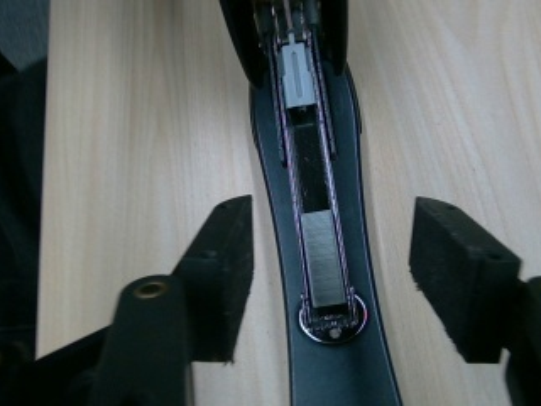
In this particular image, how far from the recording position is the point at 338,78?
6.54 inches

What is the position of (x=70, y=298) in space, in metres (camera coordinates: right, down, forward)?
(-0.099, 0.047, 0.191)

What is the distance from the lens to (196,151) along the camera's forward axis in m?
0.198

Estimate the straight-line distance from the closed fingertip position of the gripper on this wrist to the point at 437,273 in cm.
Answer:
3.6

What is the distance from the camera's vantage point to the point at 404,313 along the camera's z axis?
159 millimetres

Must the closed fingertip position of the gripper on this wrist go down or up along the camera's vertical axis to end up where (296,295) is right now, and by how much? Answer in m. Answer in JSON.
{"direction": "down", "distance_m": 0.032}

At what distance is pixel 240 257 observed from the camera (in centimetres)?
8.7

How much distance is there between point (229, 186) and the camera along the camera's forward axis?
190 mm

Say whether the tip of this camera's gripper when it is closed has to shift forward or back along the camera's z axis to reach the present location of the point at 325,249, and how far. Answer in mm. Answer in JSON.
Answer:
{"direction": "forward", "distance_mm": 22}

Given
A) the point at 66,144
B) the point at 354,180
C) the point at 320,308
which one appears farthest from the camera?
the point at 66,144

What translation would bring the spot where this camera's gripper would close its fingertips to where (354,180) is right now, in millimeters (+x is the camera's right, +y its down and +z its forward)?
(19, -17, 49)

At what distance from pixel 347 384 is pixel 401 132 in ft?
0.389

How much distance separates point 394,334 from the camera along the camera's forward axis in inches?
6.21

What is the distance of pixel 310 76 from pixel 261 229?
2.94 inches

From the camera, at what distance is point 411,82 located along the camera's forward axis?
18.5cm

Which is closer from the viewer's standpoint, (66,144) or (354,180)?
(354,180)

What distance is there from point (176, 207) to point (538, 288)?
161mm

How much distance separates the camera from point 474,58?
182mm

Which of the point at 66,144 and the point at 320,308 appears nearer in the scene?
the point at 320,308

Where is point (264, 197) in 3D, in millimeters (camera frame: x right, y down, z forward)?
(-2, -3, 185)

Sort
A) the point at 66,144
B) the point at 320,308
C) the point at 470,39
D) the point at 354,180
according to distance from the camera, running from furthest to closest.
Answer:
the point at 66,144 > the point at 470,39 > the point at 354,180 > the point at 320,308

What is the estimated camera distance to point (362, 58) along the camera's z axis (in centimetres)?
19.4

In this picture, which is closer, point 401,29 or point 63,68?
point 401,29

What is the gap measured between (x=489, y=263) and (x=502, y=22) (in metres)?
0.179

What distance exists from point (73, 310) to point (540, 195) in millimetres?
230

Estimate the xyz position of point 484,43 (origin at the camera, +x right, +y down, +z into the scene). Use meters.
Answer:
(0.112, -0.084, 0.183)

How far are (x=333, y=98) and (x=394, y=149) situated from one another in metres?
0.041
